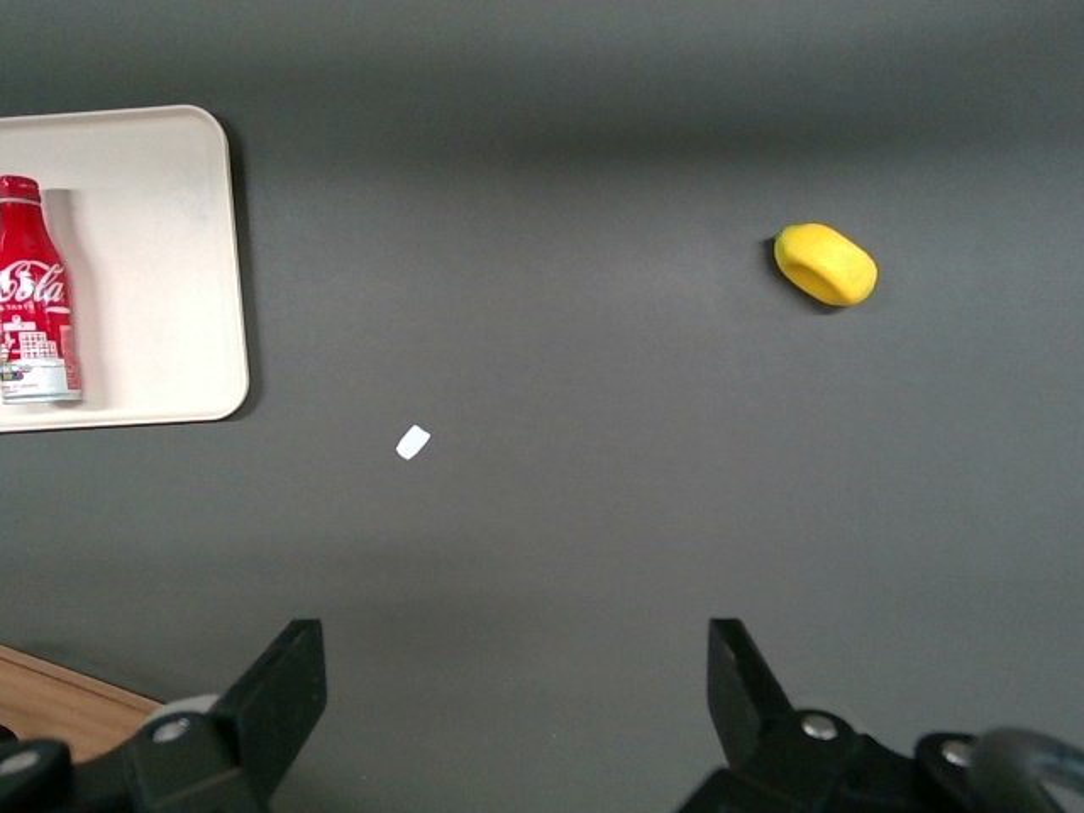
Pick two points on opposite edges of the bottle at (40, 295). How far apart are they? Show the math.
Real size ≈ 17.6 cm
Edges: (40, 193), (40, 402)
Apparent size = 402 - 193 = 209 px
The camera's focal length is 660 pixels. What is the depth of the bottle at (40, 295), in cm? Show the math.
Depth = focal length * real size / apparent size = 660 * 17.6 / 209 = 55.6 cm
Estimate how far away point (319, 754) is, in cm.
58.9
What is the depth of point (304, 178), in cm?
56.2
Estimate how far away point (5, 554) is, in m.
0.58
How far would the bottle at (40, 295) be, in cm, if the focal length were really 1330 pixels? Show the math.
Depth = focal length * real size / apparent size = 1330 * 17.6 / 209 = 112.0 cm
